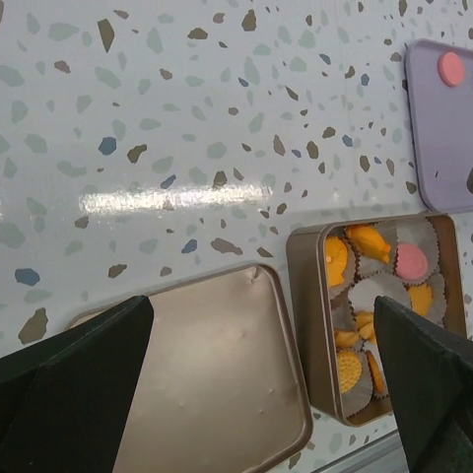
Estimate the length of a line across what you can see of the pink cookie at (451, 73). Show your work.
Real size: about 4.6 cm
Edge pixels: (447, 52), (454, 86)
Size in the image = sqrt((454 - 447)^2 + (86 - 52)^2) = 35 px
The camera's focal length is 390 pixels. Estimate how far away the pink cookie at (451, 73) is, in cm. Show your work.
Distance from the camera = focal length * real size / size in the image = 390 * 4.6 / 35 = 51.3 cm
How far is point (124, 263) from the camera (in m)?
0.304
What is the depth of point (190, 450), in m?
0.321
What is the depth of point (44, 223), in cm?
27.8
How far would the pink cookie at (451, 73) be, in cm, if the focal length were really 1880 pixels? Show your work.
Distance from the camera = focal length * real size / size in the image = 1880 * 4.6 / 35 = 247.1 cm
